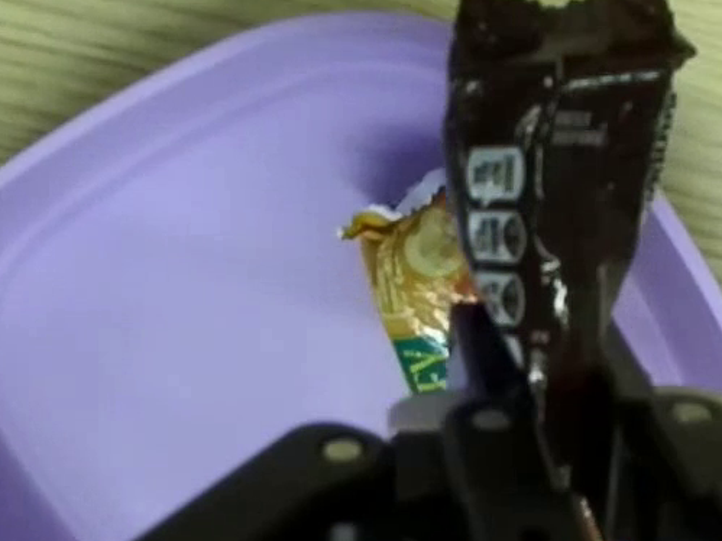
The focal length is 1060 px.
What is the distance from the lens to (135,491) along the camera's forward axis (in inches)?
10.58

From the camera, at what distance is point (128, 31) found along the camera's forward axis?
22.1 cm

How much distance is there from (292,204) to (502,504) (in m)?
0.136

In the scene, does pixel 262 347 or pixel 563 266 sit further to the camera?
pixel 262 347

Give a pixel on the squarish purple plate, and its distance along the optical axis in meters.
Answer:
(156, 329), 0.249 meters

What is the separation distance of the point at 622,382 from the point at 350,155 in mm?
103

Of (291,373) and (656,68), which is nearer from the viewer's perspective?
(656,68)

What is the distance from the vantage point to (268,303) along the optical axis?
9.56 inches

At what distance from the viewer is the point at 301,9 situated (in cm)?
21.6

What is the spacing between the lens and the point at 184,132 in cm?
22.5

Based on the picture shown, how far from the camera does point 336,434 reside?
0.126 metres

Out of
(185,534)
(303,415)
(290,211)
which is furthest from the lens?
(303,415)

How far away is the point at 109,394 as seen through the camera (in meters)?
0.257

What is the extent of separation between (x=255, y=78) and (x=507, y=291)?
0.097m

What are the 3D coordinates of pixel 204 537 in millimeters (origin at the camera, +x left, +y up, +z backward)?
(16, -27, -106)

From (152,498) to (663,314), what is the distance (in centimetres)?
13.4

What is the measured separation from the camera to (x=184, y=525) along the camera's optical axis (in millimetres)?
107

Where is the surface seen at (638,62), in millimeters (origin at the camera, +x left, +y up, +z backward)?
(-34, 25, -128)
